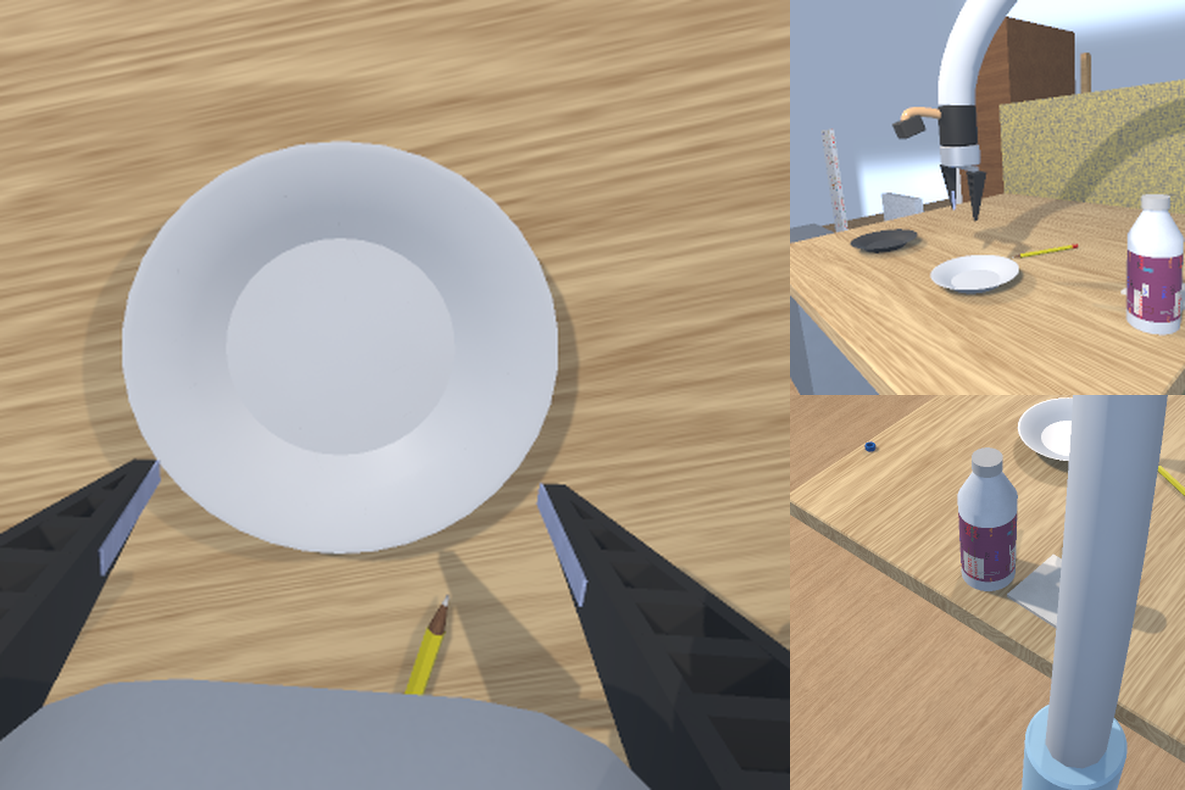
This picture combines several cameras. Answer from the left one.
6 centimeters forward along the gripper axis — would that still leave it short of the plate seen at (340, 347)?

Yes.

